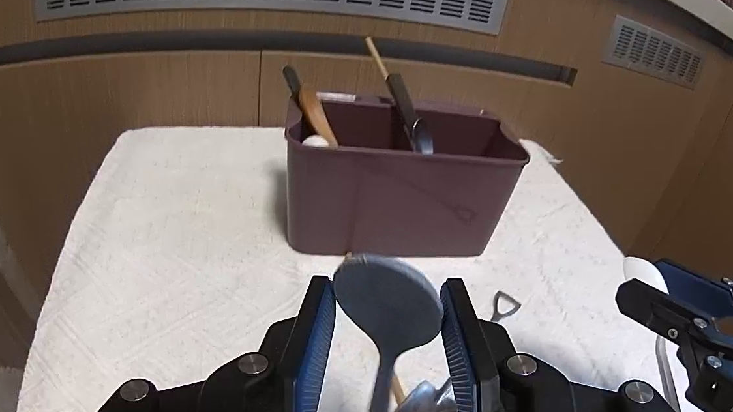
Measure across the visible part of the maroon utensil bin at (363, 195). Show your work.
True size ~ 17.8 cm
Edges: (287, 176), (519, 176)
Size in the image = 519 - 287 = 232 px
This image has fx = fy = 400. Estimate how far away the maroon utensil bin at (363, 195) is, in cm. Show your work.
Depth = focal length * true size / size in the image = 400 * 17.8 / 232 = 30.7 cm
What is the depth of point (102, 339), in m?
0.212
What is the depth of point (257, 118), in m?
0.482
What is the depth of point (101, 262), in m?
0.261
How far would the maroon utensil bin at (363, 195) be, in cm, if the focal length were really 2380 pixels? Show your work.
Depth = focal length * true size / size in the image = 2380 * 17.8 / 232 = 182.6 cm
